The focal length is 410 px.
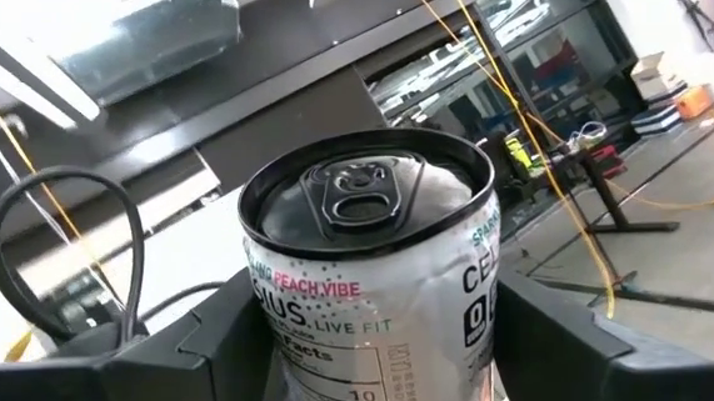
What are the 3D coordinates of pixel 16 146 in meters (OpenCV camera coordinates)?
(-2.423, -0.382, 2.816)

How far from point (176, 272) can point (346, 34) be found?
2423mm

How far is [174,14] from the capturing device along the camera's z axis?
90.67 inches

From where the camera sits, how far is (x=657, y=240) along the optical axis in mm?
2630

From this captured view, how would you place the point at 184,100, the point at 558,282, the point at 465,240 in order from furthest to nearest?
1. the point at 184,100
2. the point at 558,282
3. the point at 465,240

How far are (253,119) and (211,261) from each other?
121.5cm

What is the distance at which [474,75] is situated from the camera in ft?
12.673

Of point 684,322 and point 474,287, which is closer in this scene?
point 474,287

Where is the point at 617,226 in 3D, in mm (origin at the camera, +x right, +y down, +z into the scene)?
(1931, 196, 3023)

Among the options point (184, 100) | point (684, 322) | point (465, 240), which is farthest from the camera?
point (184, 100)

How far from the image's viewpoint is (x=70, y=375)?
3.4 cm

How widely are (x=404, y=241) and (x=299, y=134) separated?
3493 mm

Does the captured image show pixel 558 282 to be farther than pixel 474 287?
Yes

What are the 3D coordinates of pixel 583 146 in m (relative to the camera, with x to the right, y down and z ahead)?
(1.457, -0.346, 2.630)

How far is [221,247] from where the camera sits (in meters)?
3.200

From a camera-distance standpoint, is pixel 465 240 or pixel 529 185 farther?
pixel 529 185

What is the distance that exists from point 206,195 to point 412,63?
2151mm

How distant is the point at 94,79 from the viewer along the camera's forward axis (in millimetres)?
2390

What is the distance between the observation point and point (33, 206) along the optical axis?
2.910m

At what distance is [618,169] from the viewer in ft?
13.051

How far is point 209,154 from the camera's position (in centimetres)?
329.2

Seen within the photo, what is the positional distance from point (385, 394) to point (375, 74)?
3730 mm

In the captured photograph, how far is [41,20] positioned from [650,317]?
11.076 feet
